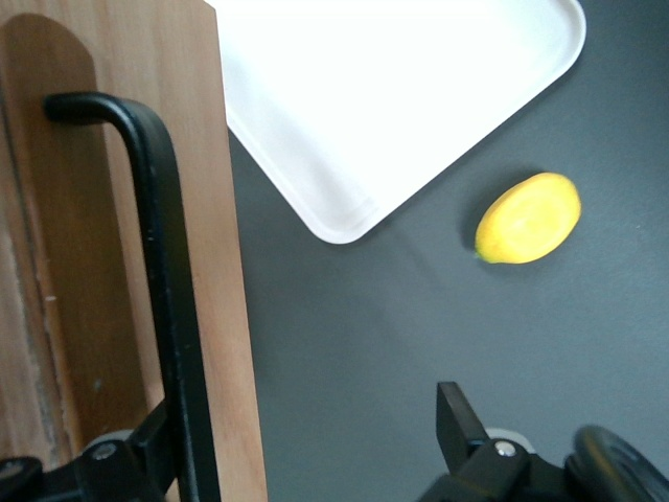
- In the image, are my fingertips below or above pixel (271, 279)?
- In the image, the fingertips are below pixel (271, 279).
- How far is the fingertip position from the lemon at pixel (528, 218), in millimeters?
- About 225 millimeters.
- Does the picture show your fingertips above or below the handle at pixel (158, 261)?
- In the picture, the fingertips are below the handle at pixel (158, 261).
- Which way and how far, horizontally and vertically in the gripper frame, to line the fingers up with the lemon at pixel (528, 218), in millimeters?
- Aligning the claw with the lemon at pixel (528, 218) in gripper coordinates takes 151 millimeters to the right and 59 millimeters up.
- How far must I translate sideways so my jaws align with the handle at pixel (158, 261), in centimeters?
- For the handle at pixel (158, 261): 3.8 centimeters to the left.
